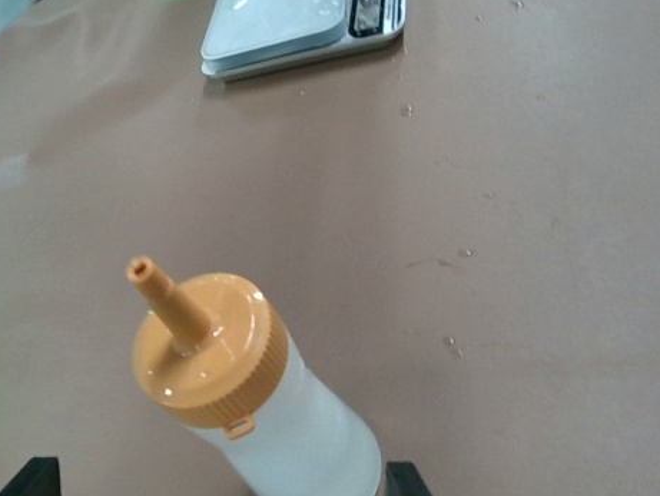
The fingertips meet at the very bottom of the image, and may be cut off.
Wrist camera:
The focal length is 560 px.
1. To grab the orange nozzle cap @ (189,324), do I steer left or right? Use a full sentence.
In this image, the orange nozzle cap @ (189,324) sits on the gripper's left.
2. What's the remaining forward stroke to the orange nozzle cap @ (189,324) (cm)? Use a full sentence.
The forward offset of the orange nozzle cap @ (189,324) from the gripper's fingertips along the gripper's pointing direction is 2.0 cm.
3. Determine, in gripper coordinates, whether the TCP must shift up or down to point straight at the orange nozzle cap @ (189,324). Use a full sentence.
In gripper coordinates, pointing straight at the orange nozzle cap @ (189,324) requires the gripper to move up.
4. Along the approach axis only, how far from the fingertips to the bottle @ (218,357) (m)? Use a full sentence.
Ignoring sideways offset, the bottle @ (218,357) is ahead of the fingertips along the approach axis by 0.019 m.
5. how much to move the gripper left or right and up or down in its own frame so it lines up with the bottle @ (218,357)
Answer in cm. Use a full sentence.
Aligning the claw with the bottle @ (218,357) in gripper coordinates takes 0.4 cm to the left and 3.0 cm up.
